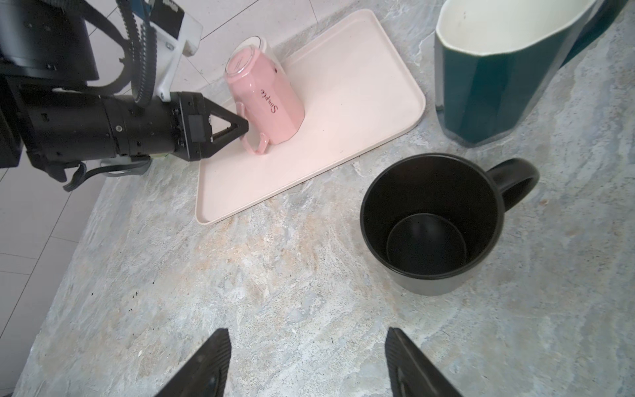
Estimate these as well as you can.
<question>Left/right offset of the black mug @ (x=435, y=204) with respect to the end effector?
(a) 117 mm left (b) 117 mm right</question>
<answer>b</answer>
<question>In the wrist-mounted camera's picture, how far above or below the tool's aim does the pale pink tray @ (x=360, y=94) appear?
(a) 84 mm up (b) 84 mm down</question>
<answer>a</answer>
<question>Tell me the sideways distance I'd have to cover to line up with the pale pink tray.
(a) 76 mm left (b) 76 mm right</question>
<answer>b</answer>
